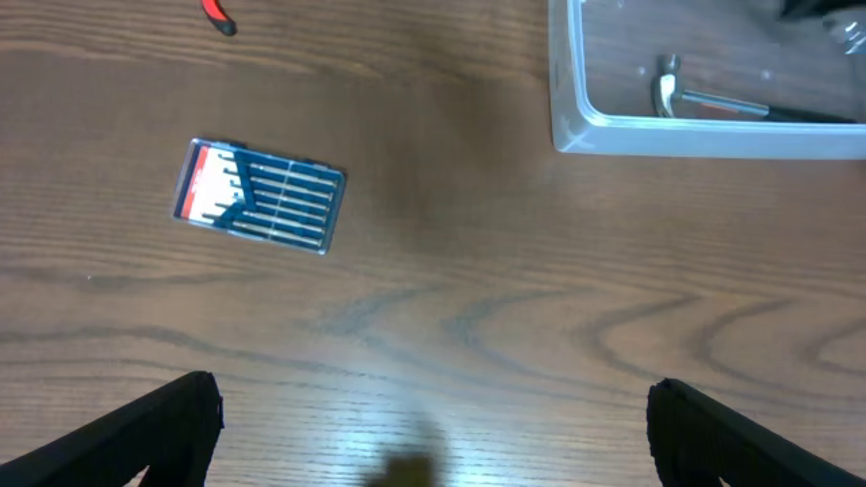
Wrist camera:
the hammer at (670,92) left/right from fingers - 20.9 cm to the right.
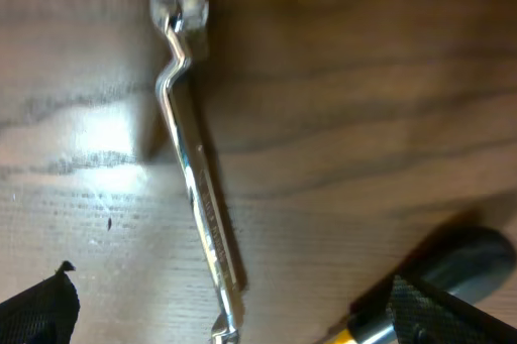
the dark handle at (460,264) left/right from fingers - 8.7 cm to the right.
